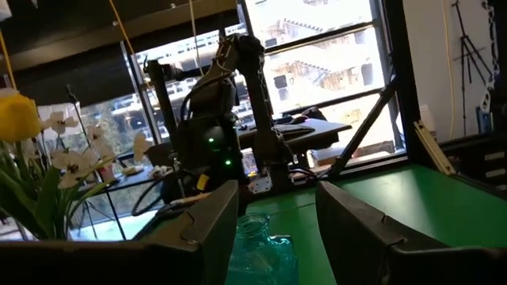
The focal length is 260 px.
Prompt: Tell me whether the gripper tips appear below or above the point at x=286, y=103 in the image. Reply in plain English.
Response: In the image, the gripper tips are below the point at x=286, y=103.

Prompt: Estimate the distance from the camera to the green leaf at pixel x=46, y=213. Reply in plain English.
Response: It's 28.7 cm away.

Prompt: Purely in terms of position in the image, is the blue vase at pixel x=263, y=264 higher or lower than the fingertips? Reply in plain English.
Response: The blue vase at pixel x=263, y=264 is lower in the image.

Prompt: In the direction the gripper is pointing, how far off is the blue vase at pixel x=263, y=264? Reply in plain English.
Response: Looks like 11.2 cm.

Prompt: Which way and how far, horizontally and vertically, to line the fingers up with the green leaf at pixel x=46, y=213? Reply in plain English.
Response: Adjust 24.7 cm left and 11.5 cm down.

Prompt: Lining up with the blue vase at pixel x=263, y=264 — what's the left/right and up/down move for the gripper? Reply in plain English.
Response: Move 0.3 cm left and 15.3 cm down to align with the blue vase at pixel x=263, y=264.

